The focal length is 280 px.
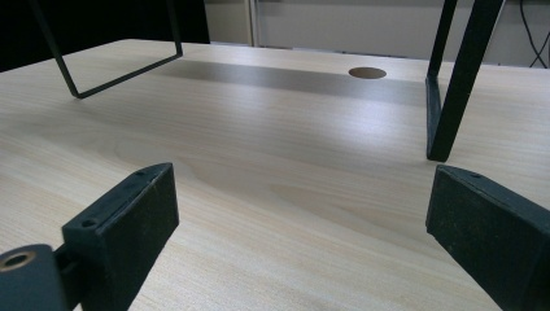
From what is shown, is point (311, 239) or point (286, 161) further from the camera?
point (286, 161)

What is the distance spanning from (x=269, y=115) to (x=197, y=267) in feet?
0.744

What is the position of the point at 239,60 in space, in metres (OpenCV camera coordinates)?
(-0.072, -0.198, 0.579)

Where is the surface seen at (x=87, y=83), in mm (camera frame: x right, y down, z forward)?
(-319, -125, 478)

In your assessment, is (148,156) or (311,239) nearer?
(311,239)

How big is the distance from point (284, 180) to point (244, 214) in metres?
0.053

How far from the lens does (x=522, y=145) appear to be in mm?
287

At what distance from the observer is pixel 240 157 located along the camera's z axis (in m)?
0.286

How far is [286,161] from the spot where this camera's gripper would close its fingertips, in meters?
0.166

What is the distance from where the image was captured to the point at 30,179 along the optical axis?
26.5 centimetres

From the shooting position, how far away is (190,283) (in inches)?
6.76

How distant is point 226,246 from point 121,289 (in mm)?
133

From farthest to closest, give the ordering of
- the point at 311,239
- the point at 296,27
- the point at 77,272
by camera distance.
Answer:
the point at 296,27, the point at 311,239, the point at 77,272

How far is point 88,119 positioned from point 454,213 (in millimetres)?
421

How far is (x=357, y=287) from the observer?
6.59 inches

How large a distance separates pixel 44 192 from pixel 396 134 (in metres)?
0.353

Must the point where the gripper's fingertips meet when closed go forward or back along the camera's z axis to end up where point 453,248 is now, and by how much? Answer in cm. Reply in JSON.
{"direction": "back", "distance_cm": 2.6}

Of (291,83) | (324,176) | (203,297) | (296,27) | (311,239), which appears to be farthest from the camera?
(296,27)

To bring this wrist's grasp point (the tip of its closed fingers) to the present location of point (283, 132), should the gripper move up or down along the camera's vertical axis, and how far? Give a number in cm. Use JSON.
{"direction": "up", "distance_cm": 3.6}

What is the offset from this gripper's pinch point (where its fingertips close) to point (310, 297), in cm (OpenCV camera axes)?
(1.2, 7.4, 5.0)

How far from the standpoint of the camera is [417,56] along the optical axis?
51.30 inches

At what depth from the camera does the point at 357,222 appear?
0.211m

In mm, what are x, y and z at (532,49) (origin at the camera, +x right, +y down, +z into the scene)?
(1061, -438, 1150)

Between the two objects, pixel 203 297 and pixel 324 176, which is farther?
pixel 324 176

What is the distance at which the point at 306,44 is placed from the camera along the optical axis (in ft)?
4.925

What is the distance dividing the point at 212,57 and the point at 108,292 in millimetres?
602

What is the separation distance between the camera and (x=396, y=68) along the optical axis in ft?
1.647
